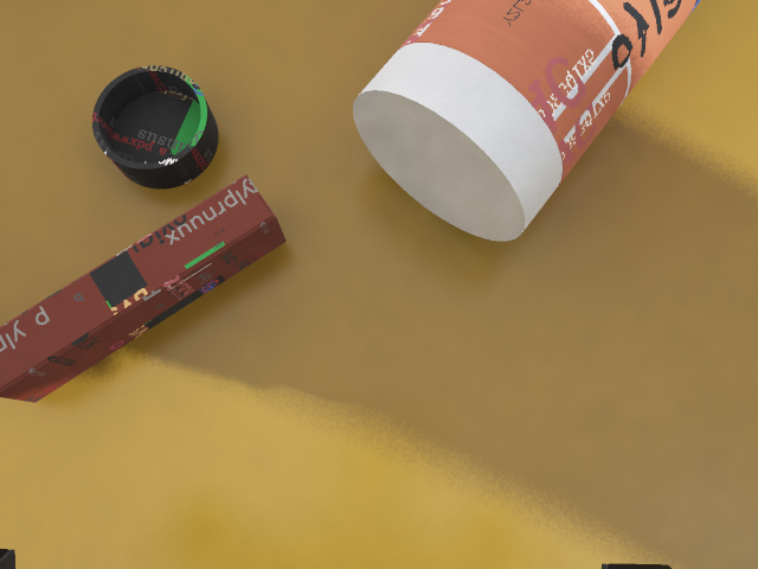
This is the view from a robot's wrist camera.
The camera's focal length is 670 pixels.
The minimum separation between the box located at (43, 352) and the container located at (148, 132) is 16 millimetres.
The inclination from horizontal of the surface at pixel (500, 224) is 90°.
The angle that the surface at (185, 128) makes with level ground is 0°.
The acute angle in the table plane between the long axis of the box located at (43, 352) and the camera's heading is 55°.
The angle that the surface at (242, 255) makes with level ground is 90°.
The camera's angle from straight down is 15°.
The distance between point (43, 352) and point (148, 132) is 68 millimetres.
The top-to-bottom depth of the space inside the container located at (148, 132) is 10 millimetres.
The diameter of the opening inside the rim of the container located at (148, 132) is 27 millimetres.
